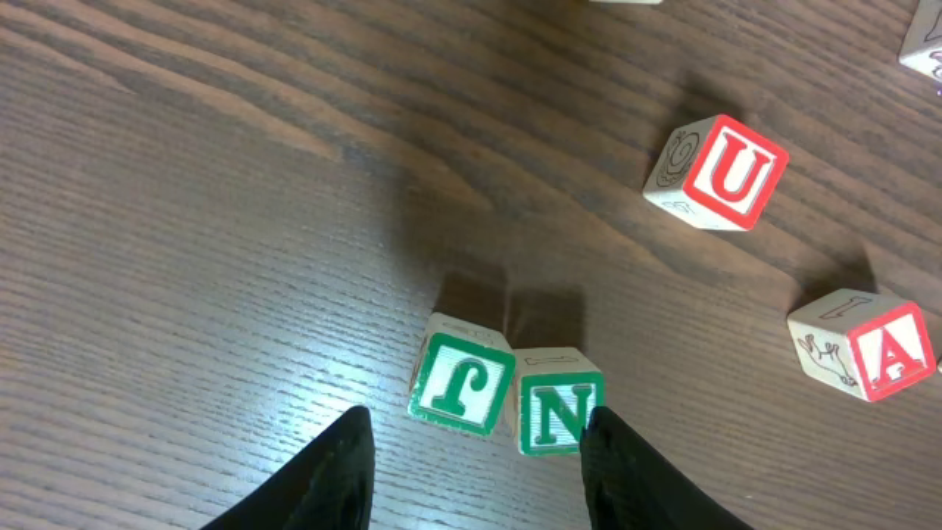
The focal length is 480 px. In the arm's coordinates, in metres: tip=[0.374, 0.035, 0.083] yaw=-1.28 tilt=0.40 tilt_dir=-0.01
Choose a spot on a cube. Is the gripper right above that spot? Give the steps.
Cube: at (462, 374)
Going straight down, the gripper lands at: (447, 355)
Error right in the image: about 0.004 m
Error up in the image: about -0.007 m
Image right, in the arm's axes = (cos(yaw), sin(yaw)) = (cos(-1.28), sin(-1.28)) = (0.287, -0.958)
Image up, in the arm's axes = (-sin(yaw), cos(yaw)) = (0.958, 0.287)
Move = error right * image right + error up * image up = 0.004 * (0.287, -0.958) + (-0.007) * (0.958, 0.287) = (-0.006, -0.006) m
New position = tip + move = (0.374, 0.035) + (-0.006, -0.006) = (0.368, 0.029) m
Distance to move = sqrt((-0.006)^2 + (-0.006)^2) = 0.008 m
Lined up (within 0.02 m)? 0.008 < 0.02, so yes
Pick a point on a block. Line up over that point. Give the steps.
Block: at (711, 184)
Going straight down, the gripper lands at: (447, 355)
Error right in the image: about 0.088 m
Error up in the image: about 0.057 m
Image right, in the arm's axes = (cos(yaw), sin(yaw)) = (cos(-1.28), sin(-1.28)) = (0.287, -0.958)
Image up, in the arm's axes = (-sin(yaw), cos(yaw)) = (0.958, 0.287)
Move = error right * image right + error up * image up = 0.088 * (0.287, -0.958) + 0.057 * (0.958, 0.287) = (0.080, -0.068) m
New position = tip + move = (0.374, 0.035) + (0.080, -0.068) = (0.454, -0.033) m
Distance to move = sqrt(0.080^2 + (-0.068)^2) = 0.105 m
Lined up before the move (within 0.02 m)? 0.105 >= 0.02, so no
